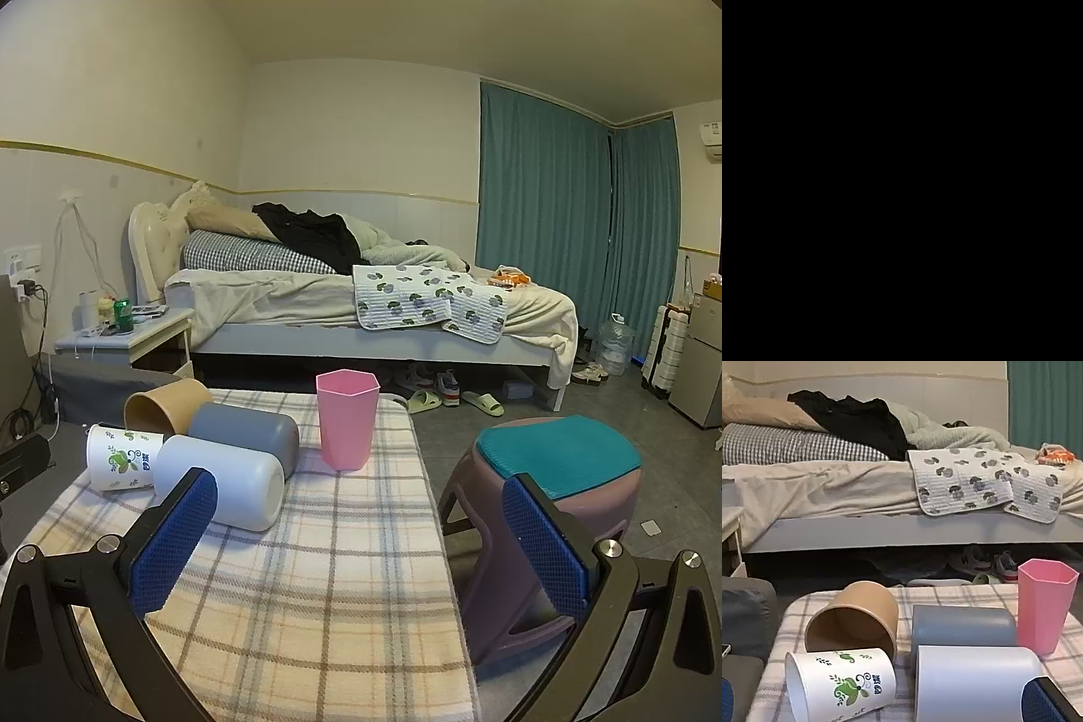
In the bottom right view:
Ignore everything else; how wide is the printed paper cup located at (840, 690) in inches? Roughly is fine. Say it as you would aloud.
two inches
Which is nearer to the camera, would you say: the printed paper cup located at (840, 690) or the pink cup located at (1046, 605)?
the printed paper cup
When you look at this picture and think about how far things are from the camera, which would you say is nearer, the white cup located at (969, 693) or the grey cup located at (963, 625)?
the white cup
